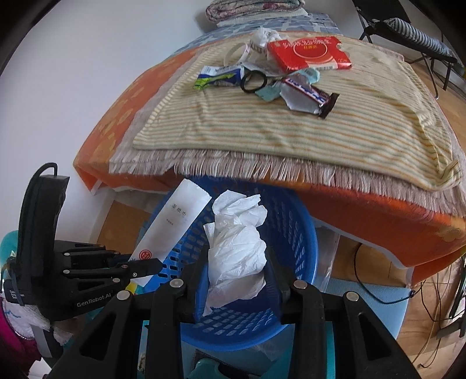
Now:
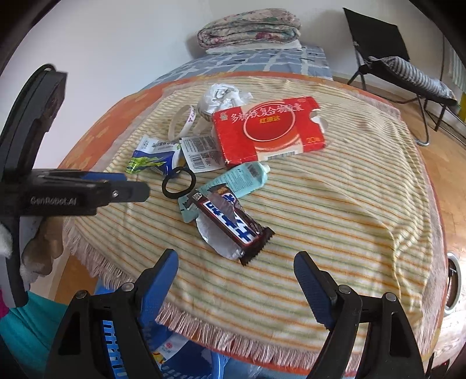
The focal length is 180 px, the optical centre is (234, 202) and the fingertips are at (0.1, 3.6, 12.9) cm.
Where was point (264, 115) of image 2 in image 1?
[305, 44]
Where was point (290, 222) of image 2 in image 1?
[344, 98]
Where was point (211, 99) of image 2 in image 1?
[262, 36]
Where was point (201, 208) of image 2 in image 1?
[285, 82]
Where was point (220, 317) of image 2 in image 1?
[319, 152]
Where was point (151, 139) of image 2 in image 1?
[212, 67]
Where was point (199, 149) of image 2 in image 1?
[260, 67]
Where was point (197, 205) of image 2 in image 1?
[282, 81]
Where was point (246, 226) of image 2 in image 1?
[318, 94]
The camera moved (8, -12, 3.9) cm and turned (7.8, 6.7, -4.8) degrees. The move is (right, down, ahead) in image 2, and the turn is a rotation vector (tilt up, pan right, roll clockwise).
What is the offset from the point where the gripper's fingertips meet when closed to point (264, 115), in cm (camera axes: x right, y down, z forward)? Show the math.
In image 1: (305, 44)
Lens distortion: too large to triangulate
Estimated depth ≈ 20.8 cm
Right of the camera ≈ 3.8 cm
Down from the camera ≈ -11.1 cm
Offset = (right, down, depth) - fingertips = (3.8, -11.1, 20.8) - (0.1, 3.6, 12.9) = (3.7, -14.7, 7.9) cm
Would closing now pinch that exact spot? no
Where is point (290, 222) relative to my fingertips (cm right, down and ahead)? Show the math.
In image 1: (344, 98)
Lens distortion: too large to triangulate
Estimated depth ≈ 16.9 cm
Right of the camera ≈ 5.5 cm
Down from the camera ≈ 1.9 cm
Offset = (right, down, depth) - fingertips = (5.5, 1.9, 16.9) - (0.1, 3.6, 12.9) = (5.4, -1.7, 4.0) cm
Would closing now pinch that exact spot? no
